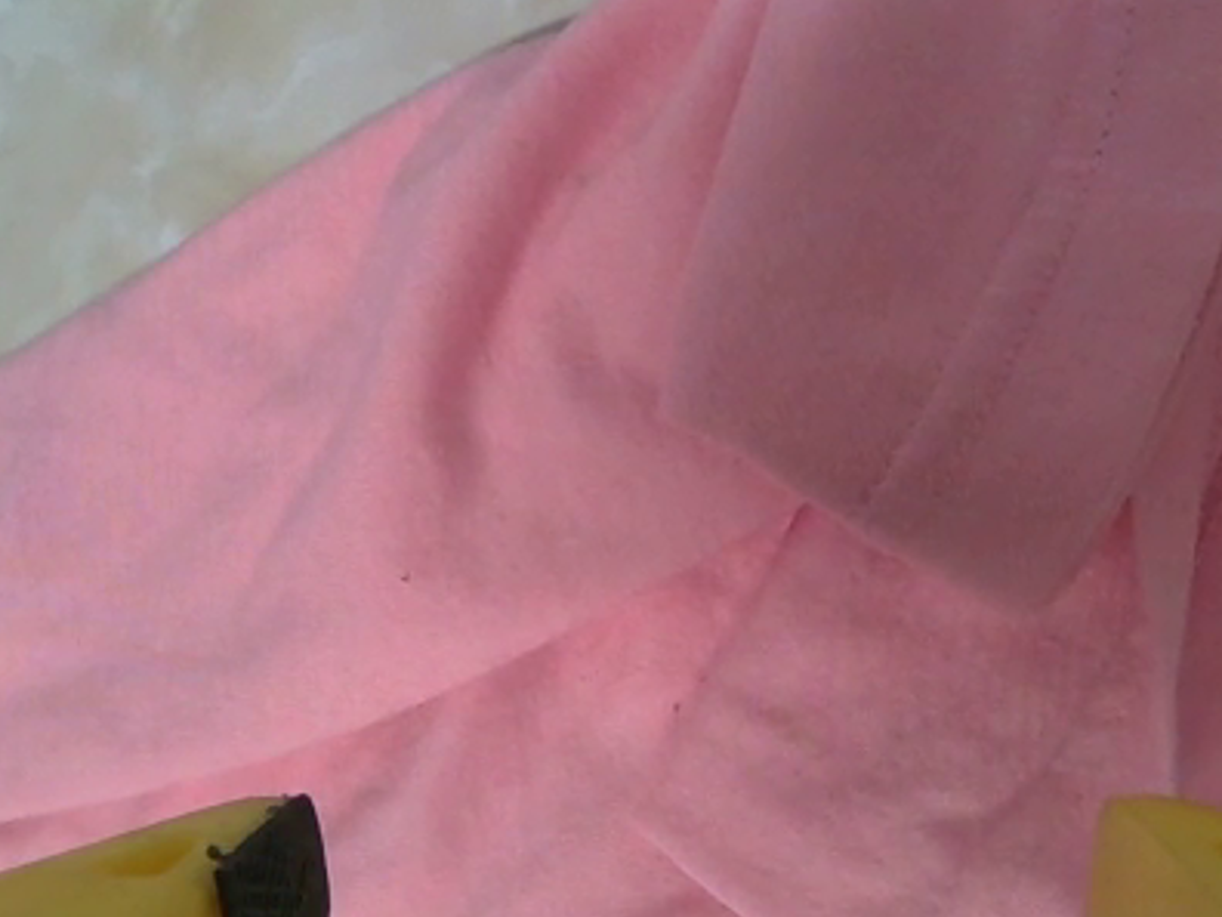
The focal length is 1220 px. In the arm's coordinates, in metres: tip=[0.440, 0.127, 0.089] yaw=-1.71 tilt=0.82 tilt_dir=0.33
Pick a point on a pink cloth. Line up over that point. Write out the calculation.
Pink cloth: at (803, 433)
Going straight down, the gripper lands at: (934, 806)
Error right in the picture ≈ -0.009 m
Error up in the picture ≈ 0.045 m
Picture right, in the arm's axes = (cos(yaw), sin(yaw)) = (cos(-1.71), sin(-1.71)) = (-0.139, -0.990)
Picture up, in the arm's axes = (-sin(yaw), cos(yaw)) = (0.990, -0.139)
Move = error right × picture right + error up × picture up = -0.009 × (-0.139, -0.990) + 0.045 × (0.990, -0.139) = (0.046, 0.003) m
Goal = tip + move = (0.440, 0.127) + (0.046, 0.003) = (0.486, 0.130) m
Length of the move = √(0.046² + 0.003²) = 0.046 m
Already lined up (within 0.02 m)? 0.046 ≥ 0.02, so no
